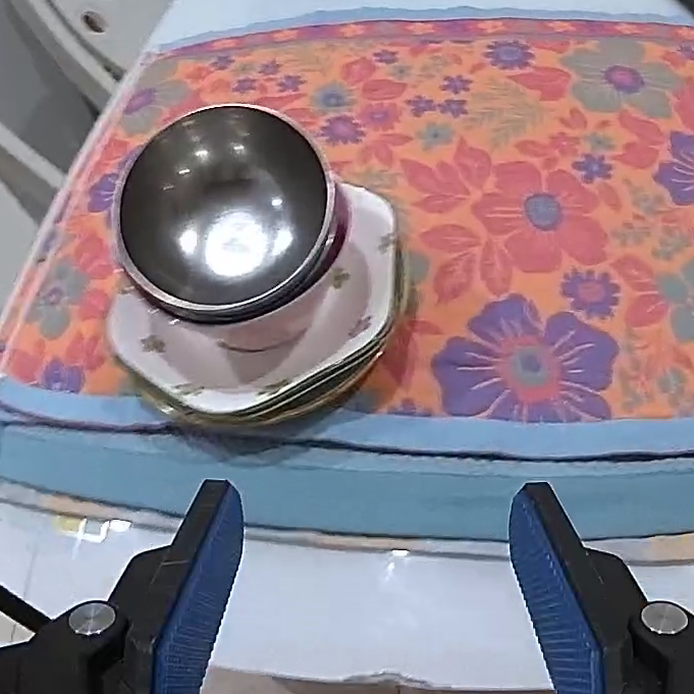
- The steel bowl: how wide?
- around 4.7 inches
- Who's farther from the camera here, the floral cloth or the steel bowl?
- the floral cloth
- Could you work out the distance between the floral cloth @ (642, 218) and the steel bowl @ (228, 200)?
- around 11.8 inches
